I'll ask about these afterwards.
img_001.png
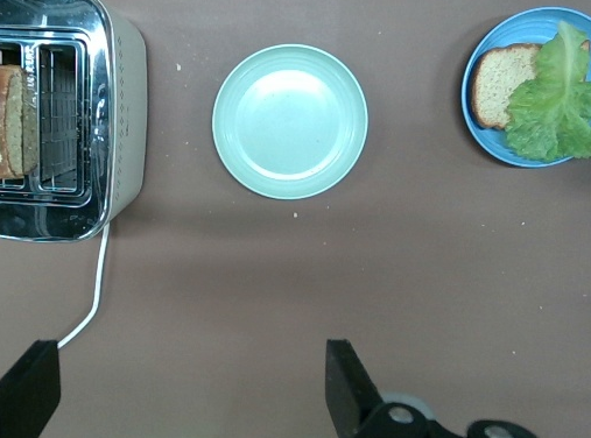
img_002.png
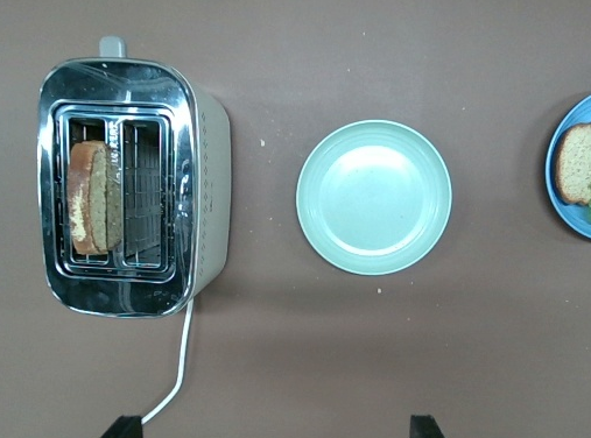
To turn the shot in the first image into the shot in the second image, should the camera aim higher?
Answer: yes
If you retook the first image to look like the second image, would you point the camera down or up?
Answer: up
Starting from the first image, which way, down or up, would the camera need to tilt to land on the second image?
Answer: up
